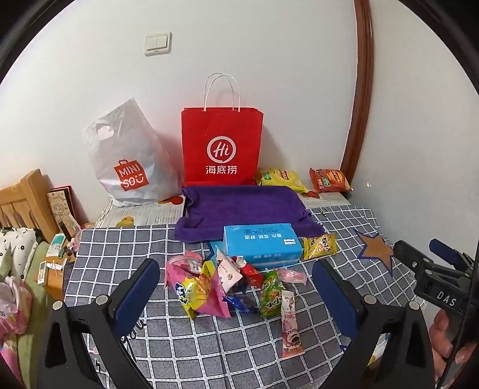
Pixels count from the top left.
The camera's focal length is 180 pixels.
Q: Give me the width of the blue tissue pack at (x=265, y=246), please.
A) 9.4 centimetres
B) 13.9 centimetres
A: A
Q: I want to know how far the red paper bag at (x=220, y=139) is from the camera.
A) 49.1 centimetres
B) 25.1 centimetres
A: A
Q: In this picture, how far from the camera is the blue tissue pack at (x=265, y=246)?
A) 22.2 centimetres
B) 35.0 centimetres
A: B
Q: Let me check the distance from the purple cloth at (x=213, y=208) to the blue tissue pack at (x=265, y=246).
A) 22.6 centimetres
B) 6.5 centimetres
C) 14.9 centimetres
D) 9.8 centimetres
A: A
